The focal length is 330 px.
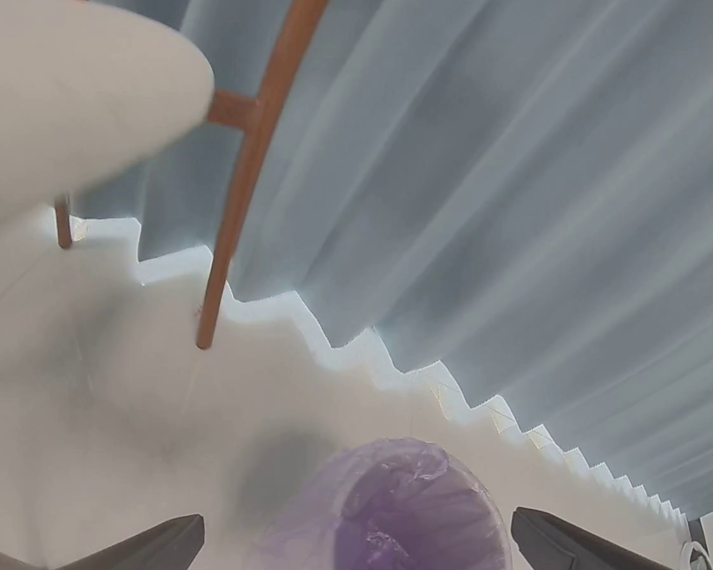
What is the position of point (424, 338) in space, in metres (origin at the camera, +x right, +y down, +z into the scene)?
(0.132, 0.100, 0.626)

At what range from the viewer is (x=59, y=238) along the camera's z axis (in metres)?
0.49

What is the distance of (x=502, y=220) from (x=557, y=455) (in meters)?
0.79

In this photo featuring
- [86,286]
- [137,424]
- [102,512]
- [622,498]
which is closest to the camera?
[102,512]

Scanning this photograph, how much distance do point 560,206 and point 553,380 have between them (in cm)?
46.5

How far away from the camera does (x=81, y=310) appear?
452 millimetres

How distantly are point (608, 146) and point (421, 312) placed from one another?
0.41m

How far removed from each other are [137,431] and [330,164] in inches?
18.51

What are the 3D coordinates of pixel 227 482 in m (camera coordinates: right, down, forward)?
(-0.185, 0.272, 0.391)

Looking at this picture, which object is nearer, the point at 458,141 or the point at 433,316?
the point at 458,141

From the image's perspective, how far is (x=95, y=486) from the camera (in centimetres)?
29.8

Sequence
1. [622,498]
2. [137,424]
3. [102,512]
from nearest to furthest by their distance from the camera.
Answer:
[102,512]
[137,424]
[622,498]

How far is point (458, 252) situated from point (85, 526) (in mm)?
684

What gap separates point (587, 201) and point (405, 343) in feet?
1.35

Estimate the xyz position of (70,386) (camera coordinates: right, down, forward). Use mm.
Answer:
(-416, 125, 367)

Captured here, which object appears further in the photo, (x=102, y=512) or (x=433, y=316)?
(x=433, y=316)

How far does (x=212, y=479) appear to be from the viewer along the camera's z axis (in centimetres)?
38.4

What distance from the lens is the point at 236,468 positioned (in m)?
0.41

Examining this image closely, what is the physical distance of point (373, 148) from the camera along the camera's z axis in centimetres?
49.8

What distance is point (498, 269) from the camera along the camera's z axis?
1.701 feet

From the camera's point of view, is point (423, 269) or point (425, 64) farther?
point (423, 269)

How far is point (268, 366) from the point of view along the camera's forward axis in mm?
567

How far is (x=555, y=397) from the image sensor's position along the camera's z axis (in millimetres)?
705
